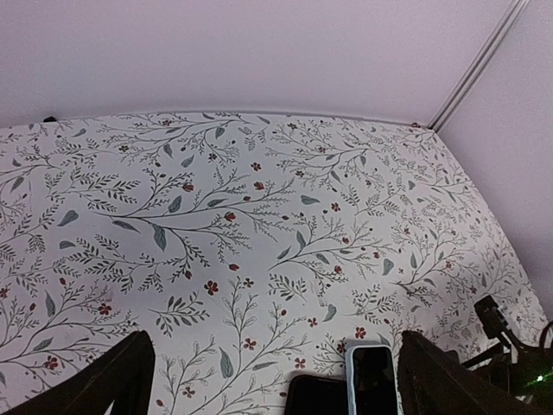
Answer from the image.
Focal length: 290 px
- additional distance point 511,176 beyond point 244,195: 16.5 cm
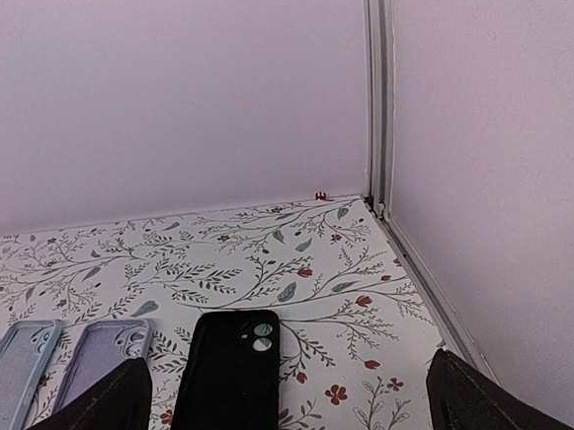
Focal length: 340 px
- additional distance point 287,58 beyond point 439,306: 11.7 cm
